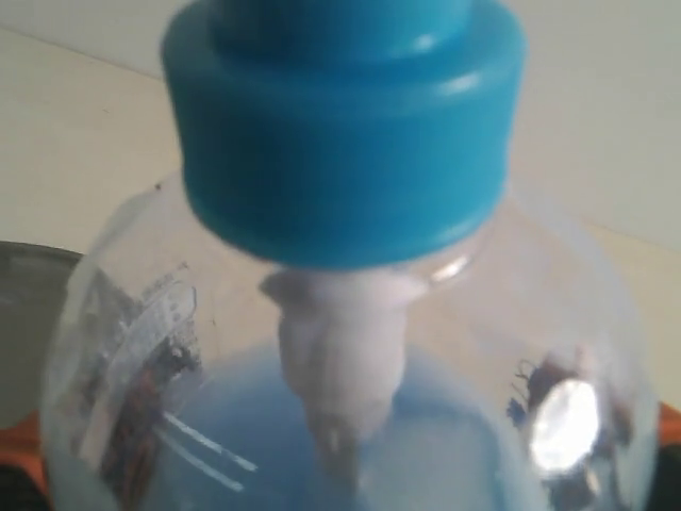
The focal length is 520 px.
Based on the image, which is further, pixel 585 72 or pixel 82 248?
pixel 585 72

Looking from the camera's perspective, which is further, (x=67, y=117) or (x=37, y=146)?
(x=67, y=117)

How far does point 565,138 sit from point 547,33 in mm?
89

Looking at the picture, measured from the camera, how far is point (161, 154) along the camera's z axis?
43.5 cm

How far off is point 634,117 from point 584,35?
7.9 cm

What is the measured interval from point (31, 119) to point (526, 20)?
0.397 metres

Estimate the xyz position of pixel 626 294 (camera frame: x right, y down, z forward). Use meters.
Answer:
(0.222, 0.047, 0.408)

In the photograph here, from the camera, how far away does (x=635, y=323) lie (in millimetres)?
384

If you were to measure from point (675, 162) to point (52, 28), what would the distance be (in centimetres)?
56.9

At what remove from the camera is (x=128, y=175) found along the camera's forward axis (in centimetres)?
40.6

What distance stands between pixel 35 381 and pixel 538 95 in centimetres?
39.4

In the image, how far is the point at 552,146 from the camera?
445 millimetres

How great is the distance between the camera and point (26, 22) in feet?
1.678

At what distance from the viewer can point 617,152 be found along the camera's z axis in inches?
17.09

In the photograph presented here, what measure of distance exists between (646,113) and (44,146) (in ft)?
1.532

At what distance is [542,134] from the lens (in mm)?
441

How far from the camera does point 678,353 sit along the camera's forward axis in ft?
1.255

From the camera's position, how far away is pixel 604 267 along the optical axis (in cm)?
41.5

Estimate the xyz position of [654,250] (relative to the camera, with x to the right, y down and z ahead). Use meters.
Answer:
(0.285, 0.015, 0.477)

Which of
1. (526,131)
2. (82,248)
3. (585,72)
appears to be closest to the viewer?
(82,248)

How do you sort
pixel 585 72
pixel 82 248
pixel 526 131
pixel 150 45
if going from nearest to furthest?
pixel 82 248, pixel 585 72, pixel 526 131, pixel 150 45

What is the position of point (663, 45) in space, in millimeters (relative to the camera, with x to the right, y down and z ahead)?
(233, -135, 380)
